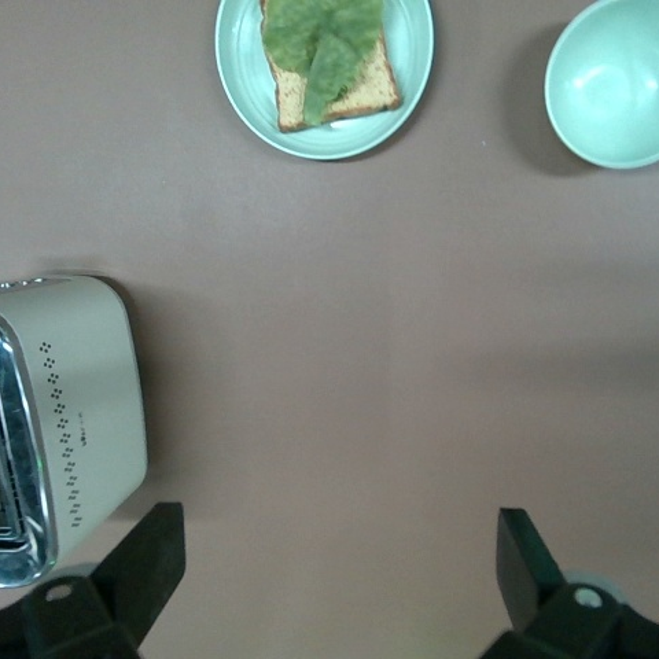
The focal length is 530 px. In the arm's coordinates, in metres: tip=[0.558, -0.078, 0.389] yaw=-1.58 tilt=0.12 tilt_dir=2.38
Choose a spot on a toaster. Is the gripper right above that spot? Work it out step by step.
Toaster: pixel (39, 453)
Spot straight below the gripper: (397, 328)
Error right in the picture: about -0.277 m
Error up in the picture: about -0.072 m
Picture right, in the arm's axes = (cos(yaw), sin(yaw)) = (cos(-1.58), sin(-1.58)) = (-0.009, -1.000)
Picture up, in the arm's axes = (-sin(yaw), cos(yaw)) = (1.000, -0.009)
Move = error right * picture right + error up * picture up = -0.277 * (-0.009, -1.000) + (-0.072) * (1.000, -0.009) = (-0.070, 0.278) m
New position = tip + move = (0.558, -0.078) + (-0.070, 0.278) = (0.488, 0.200) m
Length of the move = sqrt((-0.070)^2 + 0.278^2) = 0.287 m
Lined up (within 0.02 m)? 0.287 >= 0.02, so no
